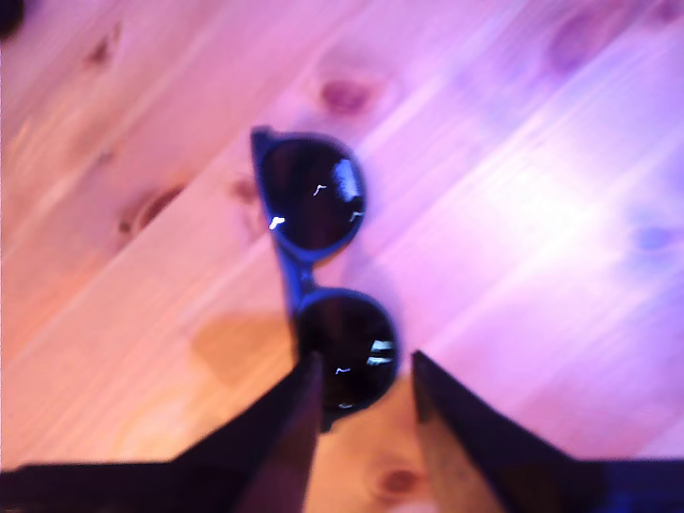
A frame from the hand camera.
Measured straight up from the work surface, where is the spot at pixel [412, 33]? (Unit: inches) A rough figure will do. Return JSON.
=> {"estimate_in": 0}
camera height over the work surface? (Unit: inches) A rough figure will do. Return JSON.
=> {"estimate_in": 9}
